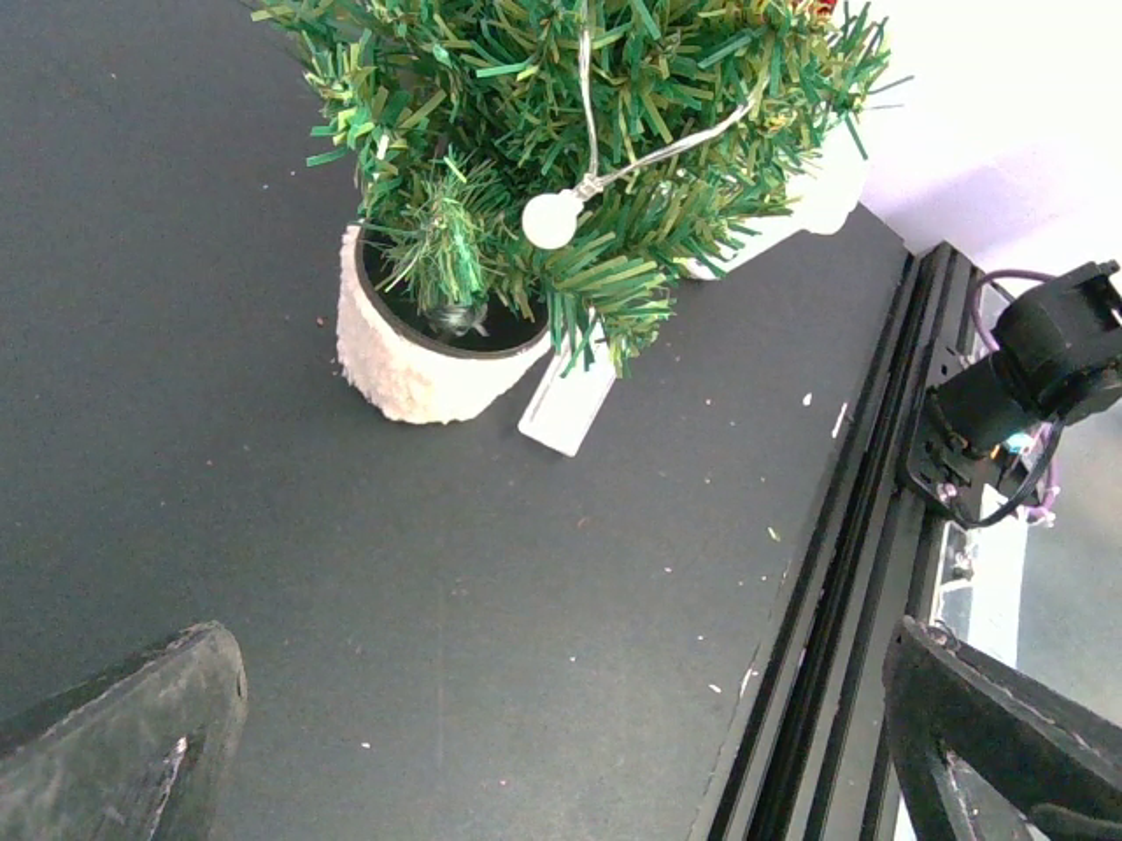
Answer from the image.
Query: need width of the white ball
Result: 1.5 cm
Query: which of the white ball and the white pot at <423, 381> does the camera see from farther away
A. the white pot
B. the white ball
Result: A. the white pot
